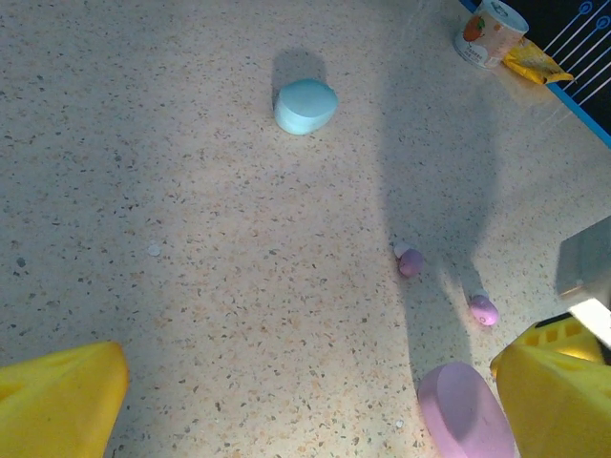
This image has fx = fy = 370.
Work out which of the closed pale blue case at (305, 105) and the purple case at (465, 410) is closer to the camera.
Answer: the purple case
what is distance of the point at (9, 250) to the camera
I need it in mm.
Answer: 190 millimeters
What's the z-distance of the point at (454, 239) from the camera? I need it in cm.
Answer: 31.5 centimeters
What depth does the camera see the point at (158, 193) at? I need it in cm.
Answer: 23.9 centimeters
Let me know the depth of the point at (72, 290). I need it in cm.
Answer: 19.1 centimeters
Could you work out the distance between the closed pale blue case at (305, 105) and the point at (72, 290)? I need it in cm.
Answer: 20.9 centimeters
